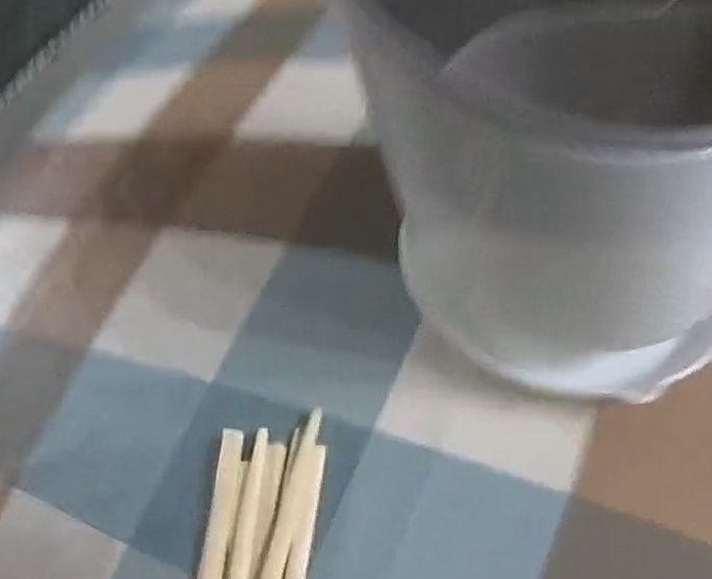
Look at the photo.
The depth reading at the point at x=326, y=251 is 23.0 cm.
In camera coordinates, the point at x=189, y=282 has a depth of 23.7 cm.
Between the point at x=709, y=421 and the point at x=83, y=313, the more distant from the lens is the point at x=83, y=313.
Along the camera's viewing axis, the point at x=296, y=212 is 24.7 cm out.
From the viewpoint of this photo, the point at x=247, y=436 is 19.0 cm away.
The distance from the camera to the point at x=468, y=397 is 18.3 cm.
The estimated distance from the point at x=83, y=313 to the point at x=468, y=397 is 15.6 cm.
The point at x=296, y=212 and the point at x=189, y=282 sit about 4.9 cm from each other.
